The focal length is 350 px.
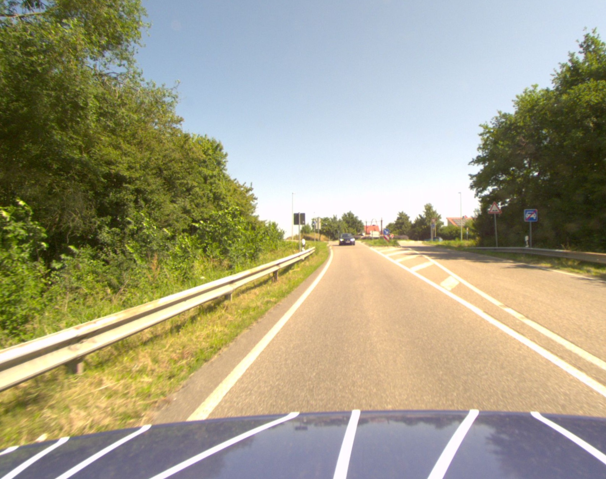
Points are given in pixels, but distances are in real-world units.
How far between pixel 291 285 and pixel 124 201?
935 centimetres

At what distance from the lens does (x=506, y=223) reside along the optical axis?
30492 mm

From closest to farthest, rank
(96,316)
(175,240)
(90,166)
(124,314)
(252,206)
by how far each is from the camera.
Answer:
1. (96,316)
2. (124,314)
3. (90,166)
4. (175,240)
5. (252,206)

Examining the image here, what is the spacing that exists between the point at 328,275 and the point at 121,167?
9.24 metres

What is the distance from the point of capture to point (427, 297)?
821 cm

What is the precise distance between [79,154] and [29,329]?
10432mm

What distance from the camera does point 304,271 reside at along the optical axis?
1506 cm

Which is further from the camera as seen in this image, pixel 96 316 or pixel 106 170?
pixel 106 170

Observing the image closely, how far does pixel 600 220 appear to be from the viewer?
51.0 ft

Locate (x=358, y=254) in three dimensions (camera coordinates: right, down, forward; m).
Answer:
(3.98, 1.08, 23.98)

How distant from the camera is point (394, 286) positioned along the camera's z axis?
10115mm

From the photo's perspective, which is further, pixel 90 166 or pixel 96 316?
pixel 90 166

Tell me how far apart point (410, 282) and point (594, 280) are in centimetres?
558

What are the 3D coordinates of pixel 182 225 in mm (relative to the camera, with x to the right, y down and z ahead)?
(-5812, -683, 18673)

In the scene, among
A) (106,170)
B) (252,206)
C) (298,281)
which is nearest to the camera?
(298,281)

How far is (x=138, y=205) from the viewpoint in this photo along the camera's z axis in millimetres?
17569

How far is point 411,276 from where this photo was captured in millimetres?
11906

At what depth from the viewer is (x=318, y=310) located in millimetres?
7625

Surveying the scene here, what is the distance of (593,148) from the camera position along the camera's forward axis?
51.0 feet

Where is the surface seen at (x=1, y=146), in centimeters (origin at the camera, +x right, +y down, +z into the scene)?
(-1054, -333, 1433)

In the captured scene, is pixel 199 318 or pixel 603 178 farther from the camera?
pixel 603 178

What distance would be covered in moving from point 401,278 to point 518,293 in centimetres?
403

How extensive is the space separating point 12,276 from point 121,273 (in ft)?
15.7
